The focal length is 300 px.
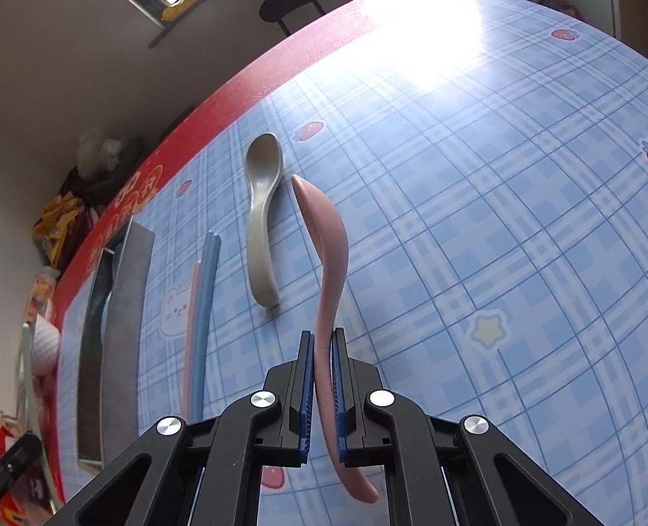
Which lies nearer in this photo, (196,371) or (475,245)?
(475,245)

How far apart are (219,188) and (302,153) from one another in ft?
0.33

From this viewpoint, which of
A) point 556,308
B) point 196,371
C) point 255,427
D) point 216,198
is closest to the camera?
point 255,427

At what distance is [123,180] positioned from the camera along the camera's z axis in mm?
929

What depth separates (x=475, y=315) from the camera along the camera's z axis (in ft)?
0.39

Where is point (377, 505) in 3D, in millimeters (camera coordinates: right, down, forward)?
(25, 110, 102)

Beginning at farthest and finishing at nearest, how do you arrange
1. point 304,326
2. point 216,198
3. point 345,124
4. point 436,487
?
point 216,198, point 345,124, point 304,326, point 436,487

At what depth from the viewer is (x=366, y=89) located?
0.23 m

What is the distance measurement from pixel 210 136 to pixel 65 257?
2.571 ft

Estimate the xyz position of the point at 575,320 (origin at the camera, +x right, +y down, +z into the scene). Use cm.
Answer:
(10.8, 2.4, 9.3)

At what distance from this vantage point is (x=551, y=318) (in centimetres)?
10.0

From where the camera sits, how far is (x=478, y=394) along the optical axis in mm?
105

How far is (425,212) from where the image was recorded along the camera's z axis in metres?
0.15

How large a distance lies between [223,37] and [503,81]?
1.14 metres

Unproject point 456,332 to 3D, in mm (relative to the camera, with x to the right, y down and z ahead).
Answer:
(59, 30, 121)

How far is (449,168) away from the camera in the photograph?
15.7cm

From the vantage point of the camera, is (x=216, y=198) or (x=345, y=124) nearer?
(x=345, y=124)

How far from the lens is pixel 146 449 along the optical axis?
0.05 metres

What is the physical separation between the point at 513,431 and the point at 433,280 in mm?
80

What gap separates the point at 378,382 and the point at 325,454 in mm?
70

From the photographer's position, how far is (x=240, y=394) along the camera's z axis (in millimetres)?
165

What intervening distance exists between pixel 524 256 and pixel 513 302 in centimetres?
2.3

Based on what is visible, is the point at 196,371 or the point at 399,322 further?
the point at 196,371
